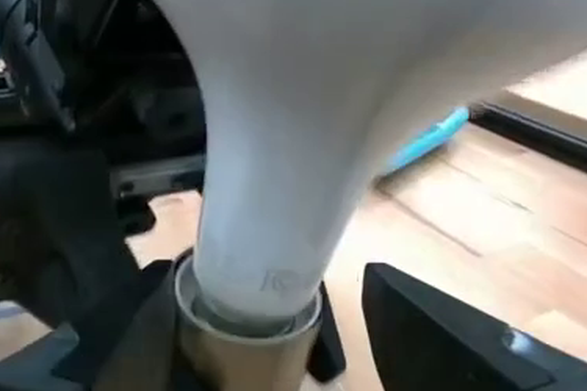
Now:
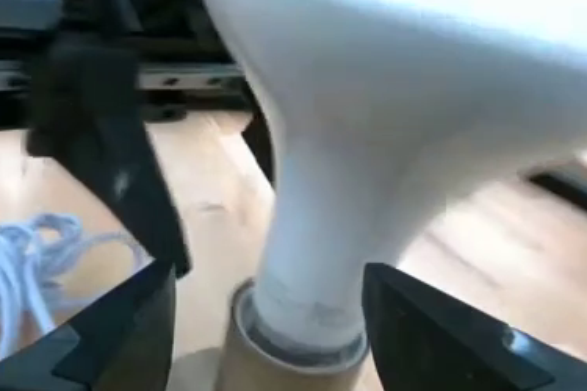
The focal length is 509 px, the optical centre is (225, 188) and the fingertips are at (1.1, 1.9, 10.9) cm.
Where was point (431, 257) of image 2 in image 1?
[405, 228]
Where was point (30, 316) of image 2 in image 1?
out of view
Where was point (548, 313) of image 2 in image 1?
[534, 278]
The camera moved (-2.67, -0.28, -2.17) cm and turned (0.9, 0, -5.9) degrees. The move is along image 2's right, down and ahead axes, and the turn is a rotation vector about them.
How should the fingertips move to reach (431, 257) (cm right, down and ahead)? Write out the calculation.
In image 1: (405, 228)
Lens distortion: small
Without the rotation = (405, 228) rotated by (-0.9, 0, 5.9) degrees = (400, 254)
Shift in x = 400 - 431 = -31 px
Pixels from centre = 400 - 225 = 175 px
Depth = (focal length * move right - pixels from centre * move ahead) / shift = (509 * (-2.67) - 175 * (-2.17)) / (-31) = (-1359.03 - (-379.75)) / (-31) = -979.28 / (-31) = 31.6 cm
Right of the camera = (x - centre x) * depth / focal length = (431 - 225) * 31.6 / 509 = 12.8 cm
Down from the camera = (y - centre y) * depth / focal length = (257 - 188) * 31.6 / 509 = 4.3 cm
Offset = (right, down, depth) - fingertips = (12.8, 4.3, 31.6) - (1.1, 1.9, 10.9) = (11.7, 2.4, 20.7) cm
Would closing now pinch that exact spot? no
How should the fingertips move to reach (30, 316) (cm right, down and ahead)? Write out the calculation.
In image 1: out of view, so can't triangulate
Estimated depth: about 21.3 cm
Right of the camera = (x - centre x) * depth / focal length = (30 - 225) * 21.3 / 509 = -8.2 cm
Down from the camera = (y - centre y) * depth / focal length = (316 - 188) * 21.3 / 509 = 5.4 cm
Offset = (right, down, depth) - fingertips = (-8.2, 5.4, 21.3) - (1.1, 1.9, 10.9) = (-9.3, 3.5, 10.4) cm
Would closing now pinch that exact spot? no
